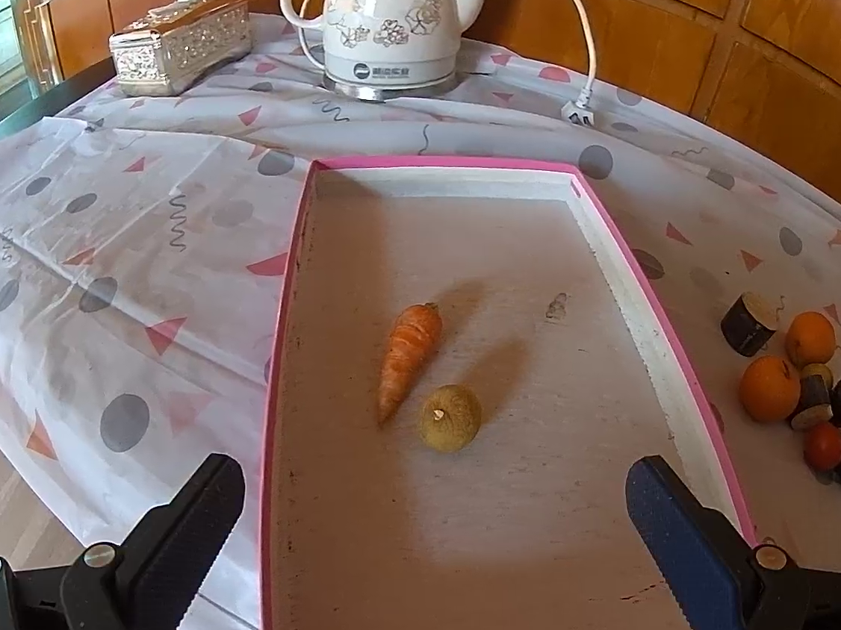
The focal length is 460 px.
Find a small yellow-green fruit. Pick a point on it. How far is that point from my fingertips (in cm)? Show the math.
Where the fingertips would meet: pixel (433, 442), depth ≈ 13.1 cm
Small yellow-green fruit: pixel (451, 417), depth ≈ 18.2 cm
Ahead = object depth - fingertip depth = 18.2 - 13.1 = 5.1 cm
Right of the fingertips ≈ 0.7 cm
Down from the fingertips ≈ 0.3 cm
Total distance = √(ahead² + right² + down²) = √(5.1² + 0.7² + 0.3²) = 5.2 cm
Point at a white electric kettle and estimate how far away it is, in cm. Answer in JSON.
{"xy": [390, 18], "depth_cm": 37.0}
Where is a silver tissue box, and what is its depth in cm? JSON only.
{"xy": [181, 40], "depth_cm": 41.6}
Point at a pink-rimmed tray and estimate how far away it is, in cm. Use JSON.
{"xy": [655, 316], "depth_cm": 22.5}
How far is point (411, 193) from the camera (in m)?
0.313
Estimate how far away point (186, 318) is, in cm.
23.1
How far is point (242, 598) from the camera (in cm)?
15.5
